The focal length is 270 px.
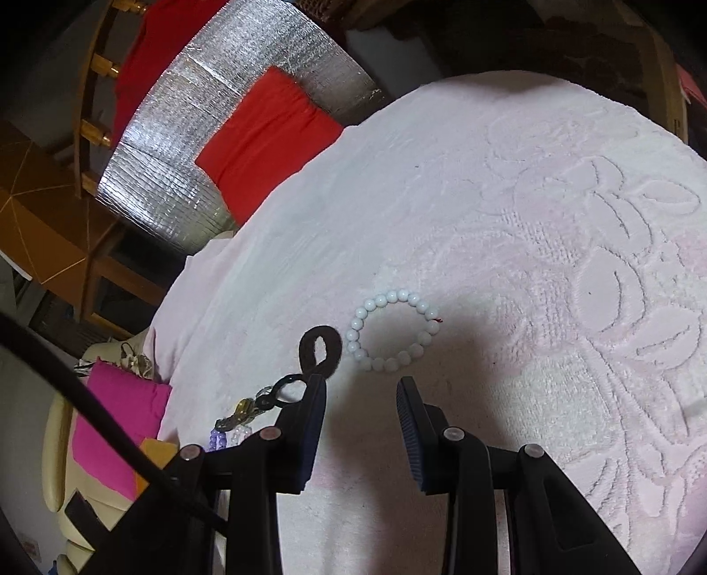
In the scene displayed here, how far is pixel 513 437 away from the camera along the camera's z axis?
109 millimetres

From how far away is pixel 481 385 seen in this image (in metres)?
0.135

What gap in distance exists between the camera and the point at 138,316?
0.899m

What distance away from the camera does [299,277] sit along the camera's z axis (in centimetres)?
30.2

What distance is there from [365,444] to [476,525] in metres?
0.126

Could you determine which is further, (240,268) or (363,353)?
(240,268)

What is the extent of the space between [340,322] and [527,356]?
0.482 ft

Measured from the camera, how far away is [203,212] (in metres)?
0.877

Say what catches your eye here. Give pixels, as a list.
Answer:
- brown hair tie [321,345]
- white bracelet [393,330]

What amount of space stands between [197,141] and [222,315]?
0.690 meters

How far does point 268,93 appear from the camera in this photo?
0.568 m

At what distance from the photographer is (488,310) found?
0.151 metres

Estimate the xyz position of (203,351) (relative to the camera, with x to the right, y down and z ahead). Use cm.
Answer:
(-28.6, 7.5, 43.9)

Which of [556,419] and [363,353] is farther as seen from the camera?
[363,353]

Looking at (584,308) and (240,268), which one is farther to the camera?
(240,268)

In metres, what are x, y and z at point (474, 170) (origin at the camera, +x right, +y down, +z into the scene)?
(0.105, -0.126, 0.205)

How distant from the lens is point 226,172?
2.230ft

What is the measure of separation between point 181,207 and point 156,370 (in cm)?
61.1
